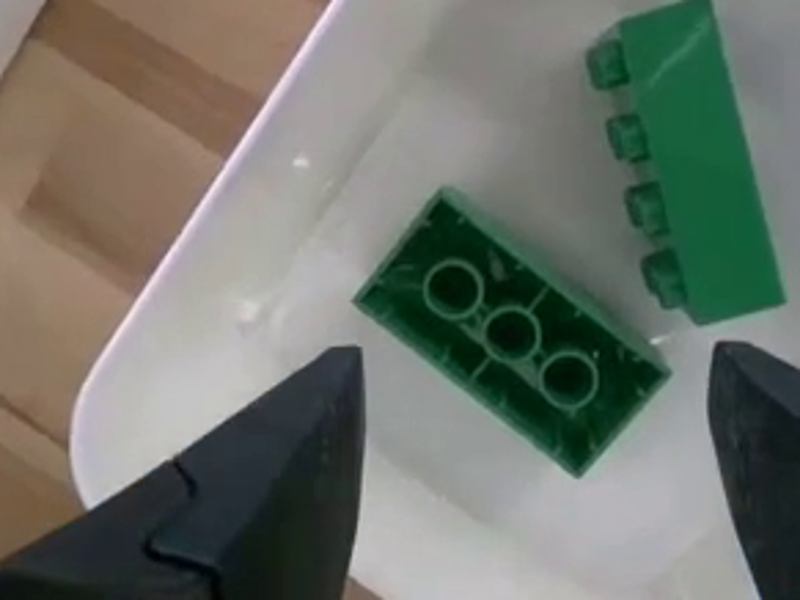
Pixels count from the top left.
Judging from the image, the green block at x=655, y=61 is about 65 millimeters long.
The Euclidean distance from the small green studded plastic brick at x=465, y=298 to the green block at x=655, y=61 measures 67 millimeters.
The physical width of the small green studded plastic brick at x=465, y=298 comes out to 33 millimeters.
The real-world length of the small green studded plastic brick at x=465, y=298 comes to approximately 66 millimeters.
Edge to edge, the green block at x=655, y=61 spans 23 millimeters.
